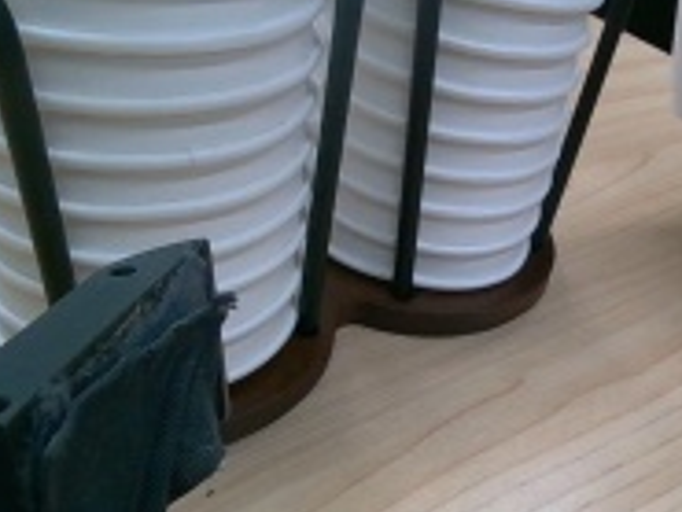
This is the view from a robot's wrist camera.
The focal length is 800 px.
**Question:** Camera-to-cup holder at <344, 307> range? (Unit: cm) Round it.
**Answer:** 27 cm.

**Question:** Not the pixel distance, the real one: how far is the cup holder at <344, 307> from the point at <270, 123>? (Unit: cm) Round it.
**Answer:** 9 cm.

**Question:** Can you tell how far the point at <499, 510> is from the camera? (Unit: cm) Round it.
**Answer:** 21 cm.

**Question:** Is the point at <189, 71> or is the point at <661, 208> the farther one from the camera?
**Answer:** The point at <661, 208>.

